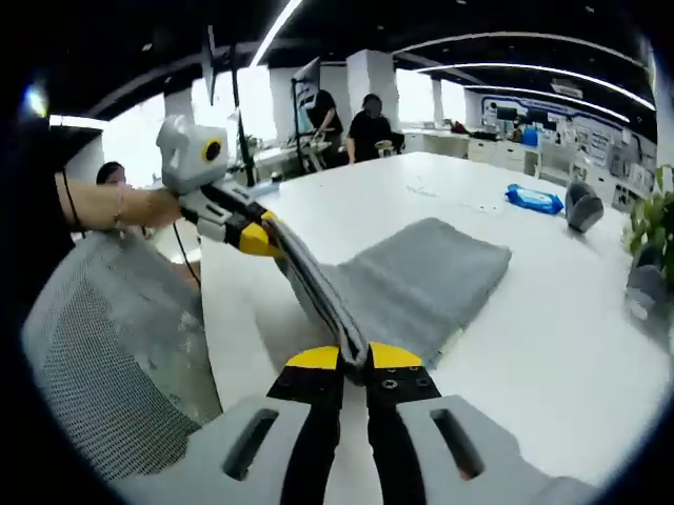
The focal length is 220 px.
Prompt: Give me the depth of the monitor seen at (308, 77). A rough figure will do.
Response: 1.58 m

Prompt: Tell me how far into the scene the spot at pixel (253, 382) sits, measured from the camera. A rough figure will do.
Response: 0.18 m

Prompt: How far away does the spot at pixel (356, 406) sit from the point where this was shot? A rough figure will do.
Response: 0.15 m

Prompt: From the camera's point of view, is the spot at pixel (338, 129) more than 1 m away? (Y/N)
Response: Y

Prompt: What is the depth value of the spot at pixel (469, 196)? A rough figure will do.
Response: 0.53 m

Prompt: What's the camera depth reading for the spot at pixel (491, 342)? A rough figure will do.
Response: 0.18 m

Prompt: For the spot at pixel (490, 183) and the spot at pixel (395, 307), which is farther from the camera?
Response: the spot at pixel (490, 183)

